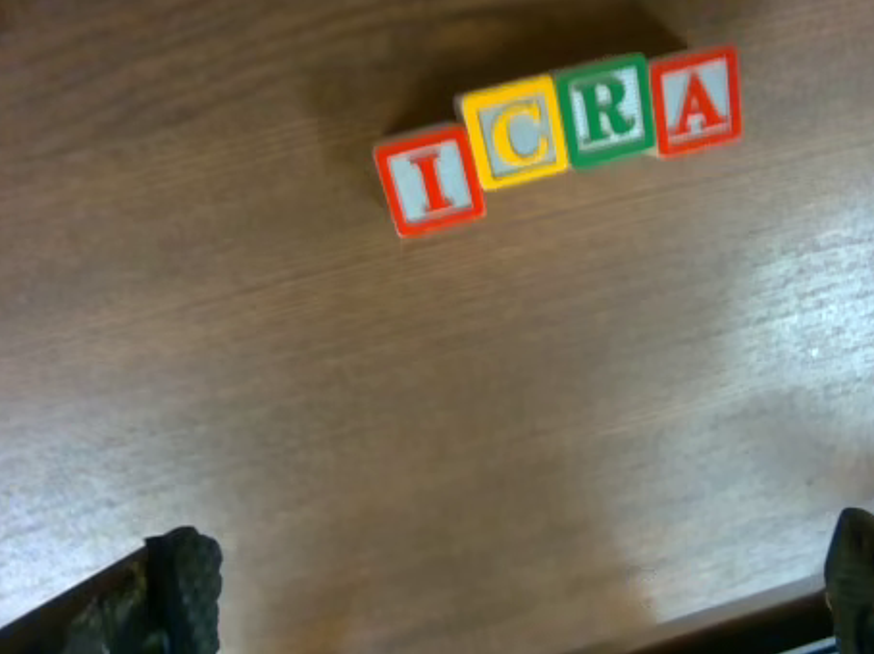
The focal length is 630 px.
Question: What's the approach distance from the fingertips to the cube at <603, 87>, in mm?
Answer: Approx. 141 mm

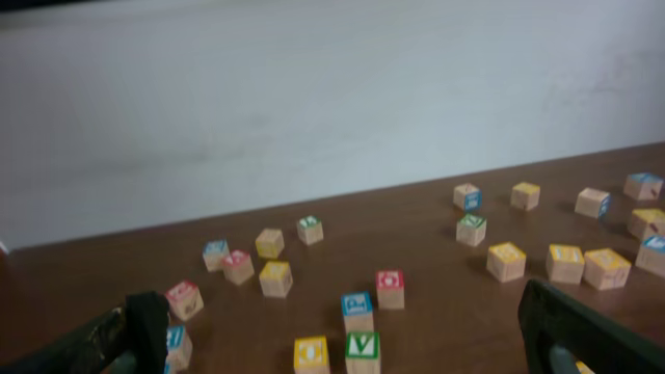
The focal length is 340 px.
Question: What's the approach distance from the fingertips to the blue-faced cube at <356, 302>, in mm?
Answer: Approx. 200 mm

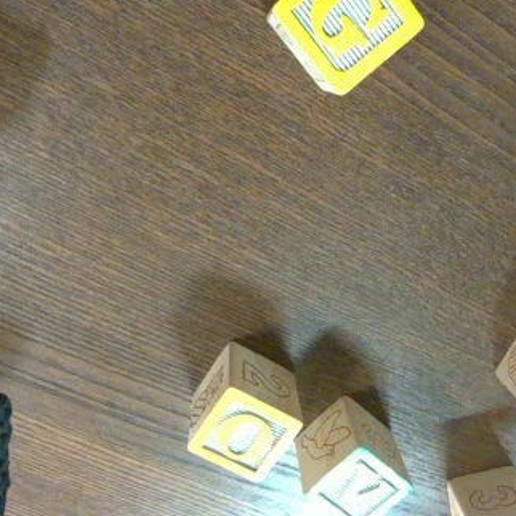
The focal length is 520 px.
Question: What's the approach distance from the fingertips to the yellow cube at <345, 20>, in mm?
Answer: Approx. 79 mm

